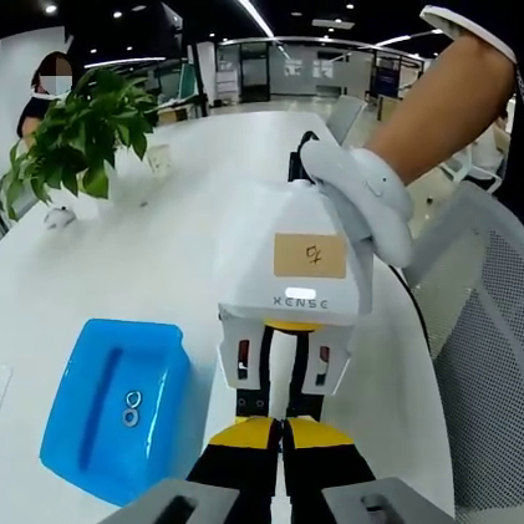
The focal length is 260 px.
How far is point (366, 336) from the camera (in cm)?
27.5
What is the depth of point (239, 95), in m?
4.641
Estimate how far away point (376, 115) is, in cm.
382.4
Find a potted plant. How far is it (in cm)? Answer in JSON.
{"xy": [106, 115], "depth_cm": 31.3}
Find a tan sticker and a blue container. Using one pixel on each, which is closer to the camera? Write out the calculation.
Tan sticker: pixel (303, 255), depth ~ 9.1 cm
Blue container: pixel (115, 459), depth ~ 18.0 cm
Depths: 9.1 < 18.0
Closer to the camera: tan sticker
